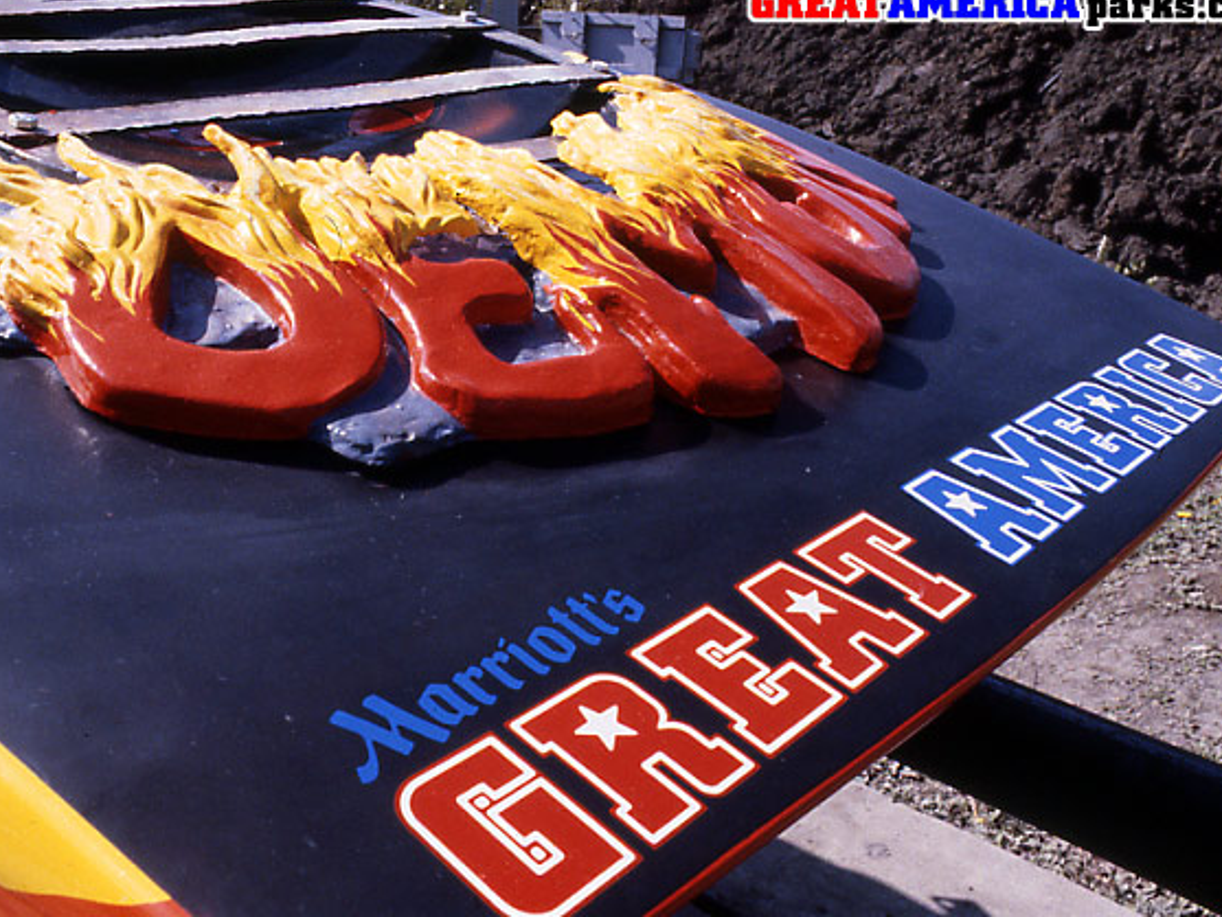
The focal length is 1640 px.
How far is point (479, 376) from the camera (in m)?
1.229
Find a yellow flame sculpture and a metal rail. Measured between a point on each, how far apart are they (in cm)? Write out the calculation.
Yellow flame sculpture: pixel (461, 196), depth ≈ 142.5 cm
Metal rail: pixel (295, 99), depth ≈ 152.7 cm
Offset in the image plane ≈ 19.3 cm
Depth offset = 152.7 - 142.5 = 10.2 cm
Total distance = sqrt(offset in the image plane^2 + depth offset^2) = sqrt(19.3^2 + 10.2^2) = 21.8 cm
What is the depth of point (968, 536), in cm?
131.0
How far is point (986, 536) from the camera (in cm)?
131.6
